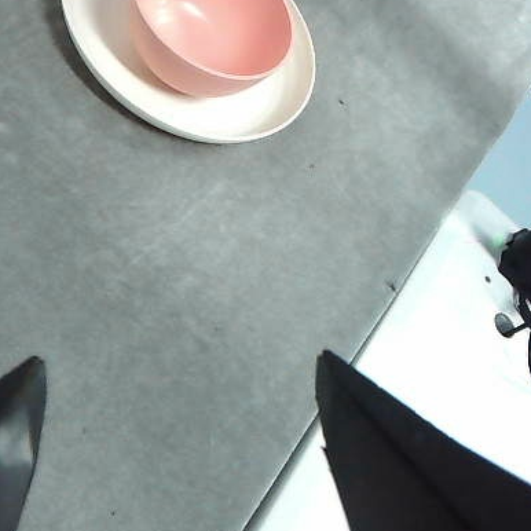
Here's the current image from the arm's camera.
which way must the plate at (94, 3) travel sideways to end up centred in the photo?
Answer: right
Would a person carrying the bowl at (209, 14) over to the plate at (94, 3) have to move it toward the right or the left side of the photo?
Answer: left
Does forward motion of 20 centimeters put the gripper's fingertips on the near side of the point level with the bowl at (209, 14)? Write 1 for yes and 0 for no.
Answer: 1
